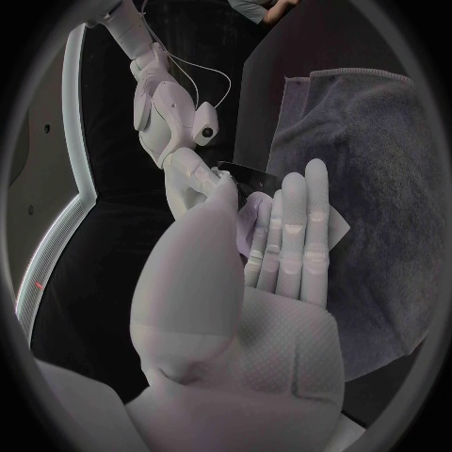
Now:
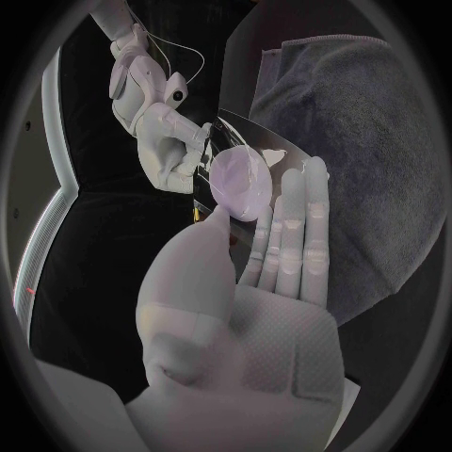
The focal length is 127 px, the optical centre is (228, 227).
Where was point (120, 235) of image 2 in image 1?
[135, 250]
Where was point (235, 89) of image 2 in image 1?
[255, 116]
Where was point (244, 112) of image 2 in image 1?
[265, 141]
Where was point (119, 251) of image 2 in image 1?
[133, 266]
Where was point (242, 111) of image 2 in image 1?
[263, 141]
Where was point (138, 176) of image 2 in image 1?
[156, 193]
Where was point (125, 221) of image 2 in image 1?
[141, 237]
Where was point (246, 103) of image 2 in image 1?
[267, 131]
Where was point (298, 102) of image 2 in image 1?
[329, 142]
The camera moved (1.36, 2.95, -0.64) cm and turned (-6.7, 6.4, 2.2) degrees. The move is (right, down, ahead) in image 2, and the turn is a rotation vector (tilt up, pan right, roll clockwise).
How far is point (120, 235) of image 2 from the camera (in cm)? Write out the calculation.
In image 1: (135, 250)
Lens distortion: too large to triangulate
Depth ≈ 78.9 cm
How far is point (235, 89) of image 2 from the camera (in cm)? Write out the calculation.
In image 1: (255, 116)
Lens distortion: too large to triangulate
Depth ≈ 31.0 cm
